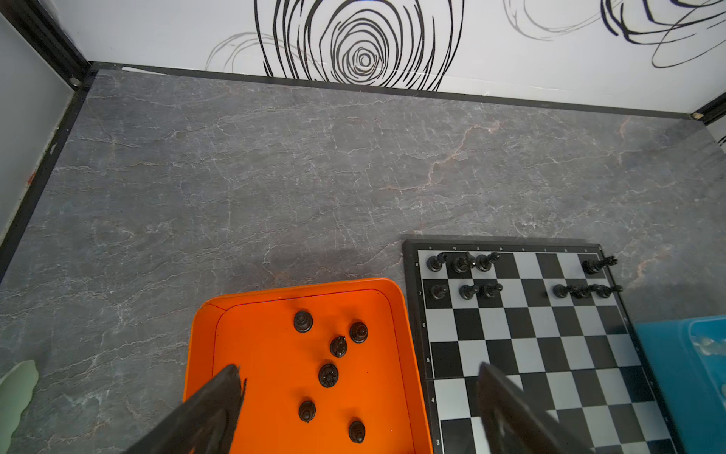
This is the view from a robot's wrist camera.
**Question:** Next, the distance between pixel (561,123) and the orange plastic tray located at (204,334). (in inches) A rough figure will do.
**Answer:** 24

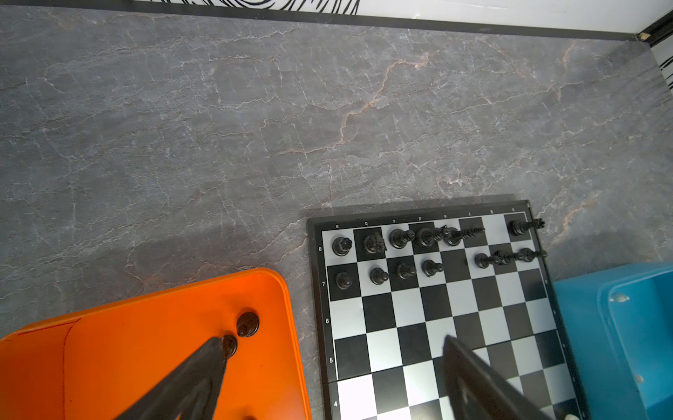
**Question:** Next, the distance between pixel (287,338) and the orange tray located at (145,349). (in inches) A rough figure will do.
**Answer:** 5

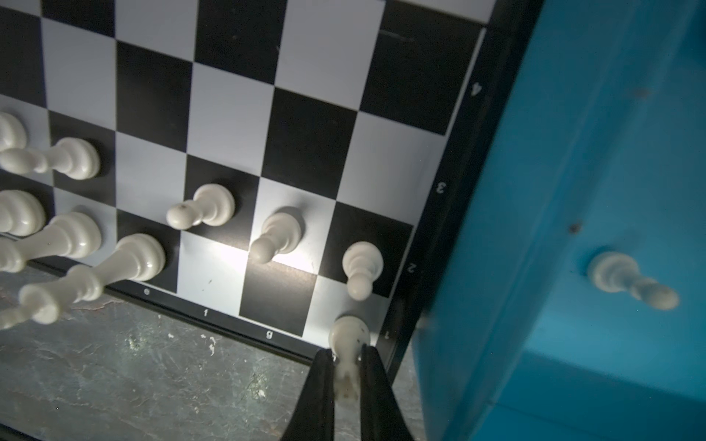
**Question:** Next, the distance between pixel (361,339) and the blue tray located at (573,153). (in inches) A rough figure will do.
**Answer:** 3

